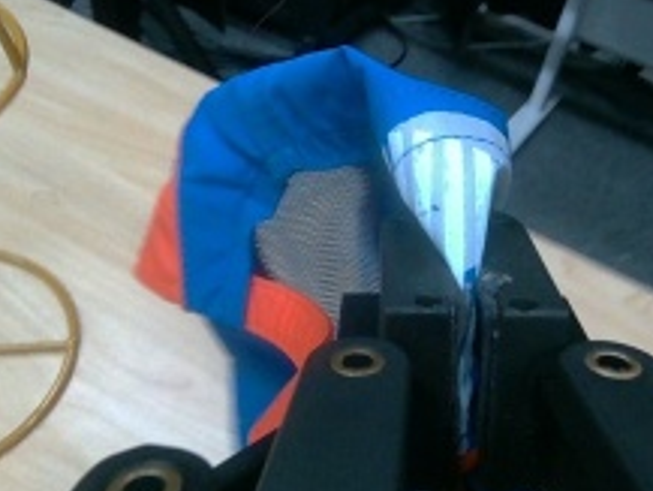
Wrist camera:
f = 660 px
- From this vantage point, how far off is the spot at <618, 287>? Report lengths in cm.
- I'd estimate 46.4cm.
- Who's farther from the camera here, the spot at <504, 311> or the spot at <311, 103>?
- The spot at <311, 103> is further away.
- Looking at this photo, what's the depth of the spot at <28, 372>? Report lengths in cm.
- Looks like 36.8cm.
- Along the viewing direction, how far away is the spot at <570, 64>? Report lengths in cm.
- Close to 198.3cm.
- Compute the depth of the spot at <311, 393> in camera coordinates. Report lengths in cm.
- Maybe 6.7cm.
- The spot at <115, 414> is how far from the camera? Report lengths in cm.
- Somewhere near 35.5cm.
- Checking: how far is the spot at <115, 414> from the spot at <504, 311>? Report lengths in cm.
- Just about 31.8cm.
